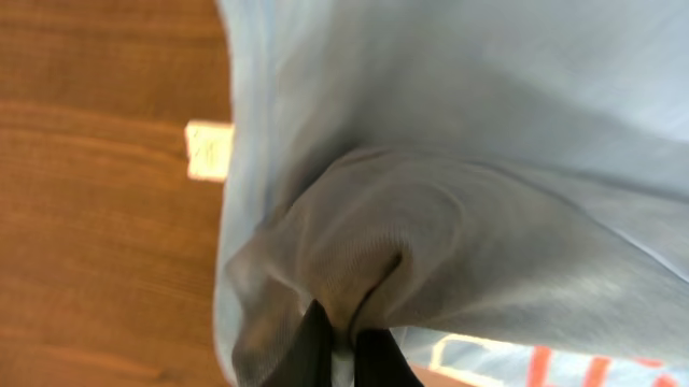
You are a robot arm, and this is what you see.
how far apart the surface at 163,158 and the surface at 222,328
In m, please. 0.100 metres.
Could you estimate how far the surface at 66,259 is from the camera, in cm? 21.3 centimetres.
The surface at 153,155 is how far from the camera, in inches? 6.9 inches.
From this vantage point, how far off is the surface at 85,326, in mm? 228 millimetres.
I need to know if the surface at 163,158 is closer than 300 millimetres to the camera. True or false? True.
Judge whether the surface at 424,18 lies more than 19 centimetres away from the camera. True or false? False.
